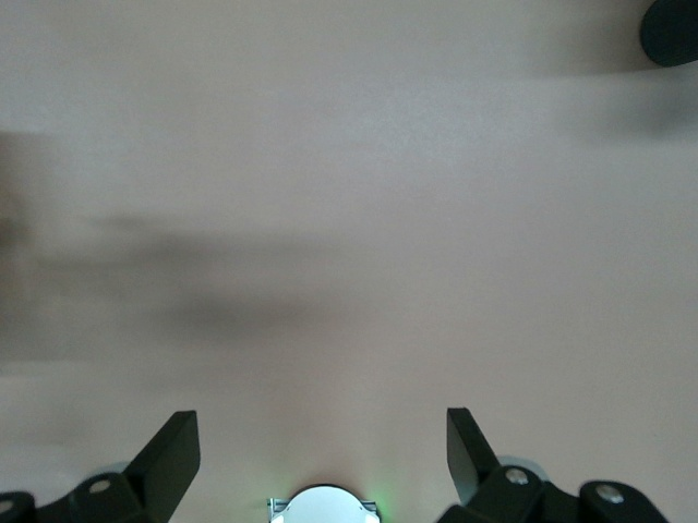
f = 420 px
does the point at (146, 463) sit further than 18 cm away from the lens no
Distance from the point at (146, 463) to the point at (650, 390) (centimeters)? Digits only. 80.1
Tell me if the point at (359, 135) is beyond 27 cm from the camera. yes
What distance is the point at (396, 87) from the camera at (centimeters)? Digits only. 58.5
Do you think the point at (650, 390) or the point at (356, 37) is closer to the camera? point at (356, 37)
